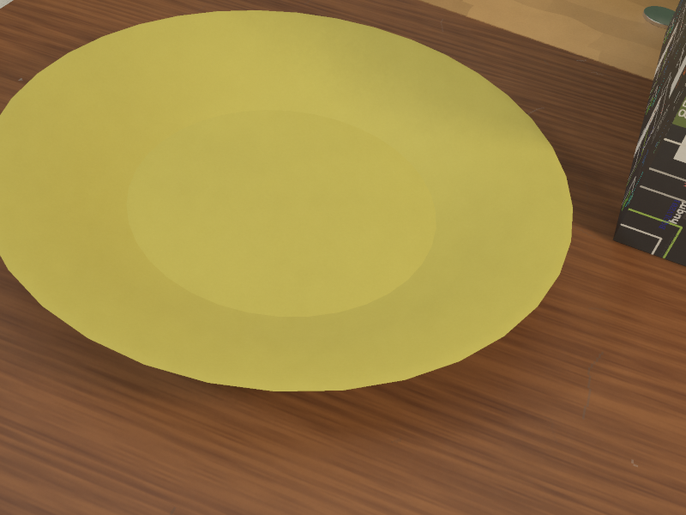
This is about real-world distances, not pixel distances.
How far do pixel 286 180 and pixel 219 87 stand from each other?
50mm

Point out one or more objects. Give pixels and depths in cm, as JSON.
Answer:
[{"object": "coin", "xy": [658, 15], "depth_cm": 37.0}]

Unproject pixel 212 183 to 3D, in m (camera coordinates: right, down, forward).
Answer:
(-0.041, -0.023, 0.244)

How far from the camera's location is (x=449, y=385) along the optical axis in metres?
0.204

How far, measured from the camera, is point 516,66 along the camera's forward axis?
0.326 m

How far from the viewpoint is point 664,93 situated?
265 mm

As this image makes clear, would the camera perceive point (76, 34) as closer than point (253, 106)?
No

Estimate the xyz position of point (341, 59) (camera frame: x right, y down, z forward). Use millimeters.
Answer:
(0, -73, 284)

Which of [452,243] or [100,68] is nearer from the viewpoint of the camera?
[452,243]

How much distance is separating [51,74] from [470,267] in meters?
0.144

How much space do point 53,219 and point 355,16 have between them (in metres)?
0.182

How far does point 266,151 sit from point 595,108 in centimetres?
13.9

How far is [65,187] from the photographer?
8.76 inches

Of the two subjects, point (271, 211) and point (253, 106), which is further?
point (253, 106)

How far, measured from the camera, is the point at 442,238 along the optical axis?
23.7 cm

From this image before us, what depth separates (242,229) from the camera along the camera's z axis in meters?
0.231

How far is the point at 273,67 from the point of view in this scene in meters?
0.281

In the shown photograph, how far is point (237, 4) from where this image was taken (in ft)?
1.097
